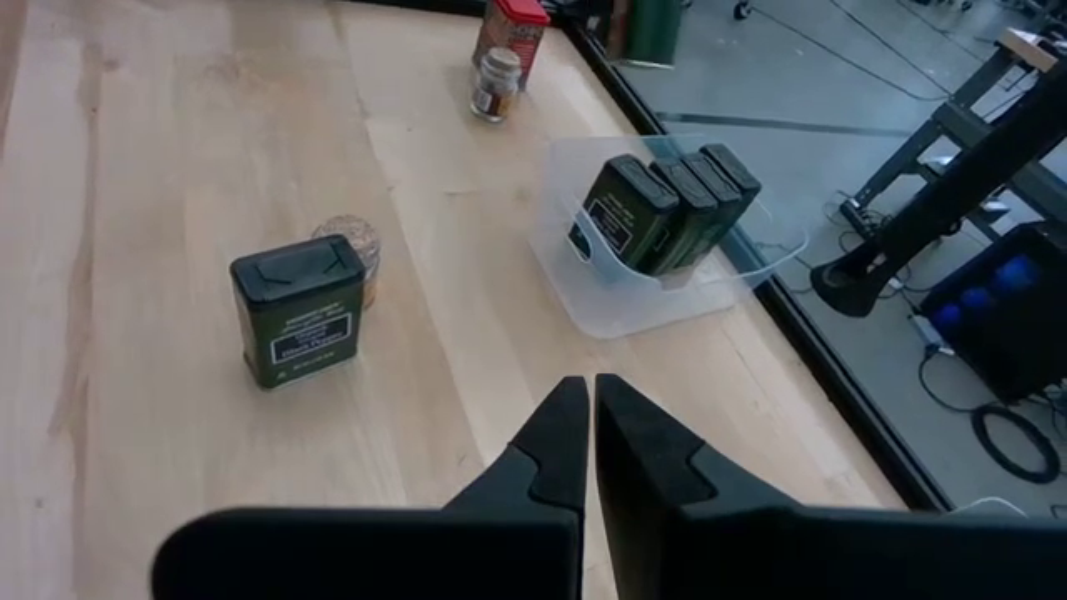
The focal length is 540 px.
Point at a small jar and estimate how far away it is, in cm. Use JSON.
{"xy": [497, 75], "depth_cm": 50.7}
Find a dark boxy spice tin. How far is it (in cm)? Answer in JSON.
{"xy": [297, 282], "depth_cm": 25.8}
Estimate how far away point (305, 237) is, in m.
0.377
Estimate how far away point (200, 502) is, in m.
0.260
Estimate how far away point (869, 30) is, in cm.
414.0
